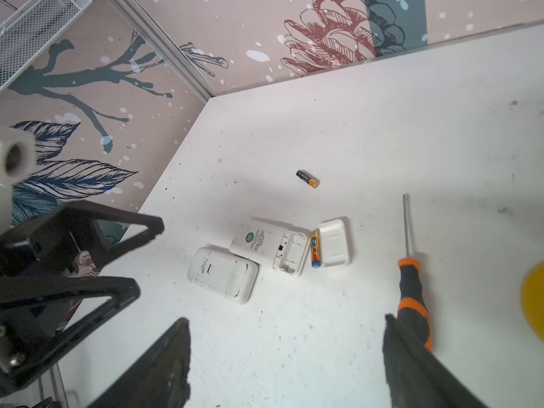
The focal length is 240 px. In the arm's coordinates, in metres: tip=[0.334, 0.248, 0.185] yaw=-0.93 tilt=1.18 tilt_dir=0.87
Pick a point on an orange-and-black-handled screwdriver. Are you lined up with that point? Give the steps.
Orange-and-black-handled screwdriver: at (413, 313)
Spot straight below the gripper: (378, 360)
Gap right in the image ≈ 0.042 m
Gap up in the image ≈ 0.028 m
Image right, in the arm's axes = (cos(yaw), sin(yaw)) = (cos(-0.93), sin(-0.93)) = (0.598, -0.802)
Image up, in the arm's axes = (-sin(yaw), cos(yaw)) = (0.802, 0.598)
Move = gap right × image right + gap up × image up = 0.042 × (0.598, -0.802) + 0.028 × (0.802, 0.598) = (0.048, -0.017) m
New position = tip + move = (0.334, 0.248) + (0.048, -0.017) = (0.382, 0.231) m
Distance to move = √(0.048² + (-0.017)²) = 0.051 m
Lined up (within 0.02 m)? 0.051 ≥ 0.02, so no
